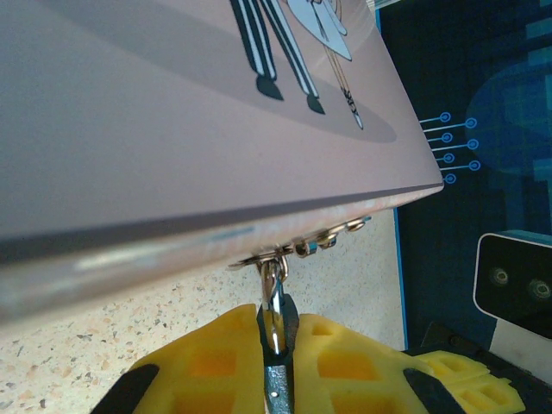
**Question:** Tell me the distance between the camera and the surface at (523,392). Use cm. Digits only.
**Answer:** 13.4

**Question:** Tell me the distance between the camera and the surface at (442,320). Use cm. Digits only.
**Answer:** 61.4

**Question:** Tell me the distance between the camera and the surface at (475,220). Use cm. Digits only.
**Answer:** 57.8

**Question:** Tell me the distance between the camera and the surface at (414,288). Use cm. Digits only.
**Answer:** 63.9

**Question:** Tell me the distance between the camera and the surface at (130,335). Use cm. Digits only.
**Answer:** 16.1

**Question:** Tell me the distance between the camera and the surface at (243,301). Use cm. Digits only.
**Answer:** 23.3

